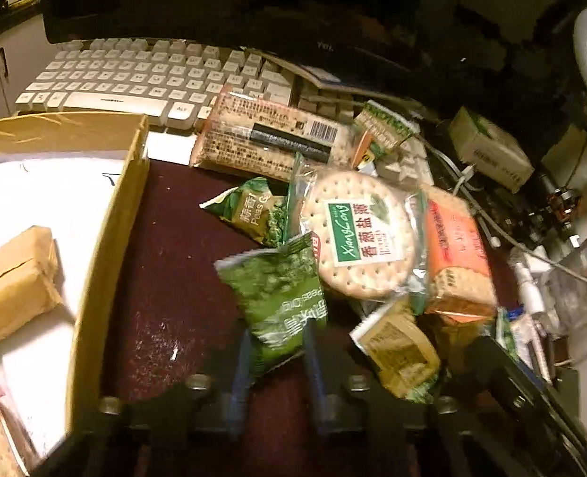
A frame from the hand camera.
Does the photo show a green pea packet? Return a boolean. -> true
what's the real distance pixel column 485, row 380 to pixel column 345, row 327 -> 85 millimetres
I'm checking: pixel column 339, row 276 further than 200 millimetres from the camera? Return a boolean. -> false
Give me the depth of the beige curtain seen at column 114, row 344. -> not found
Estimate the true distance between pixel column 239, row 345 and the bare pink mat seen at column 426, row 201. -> not in frame
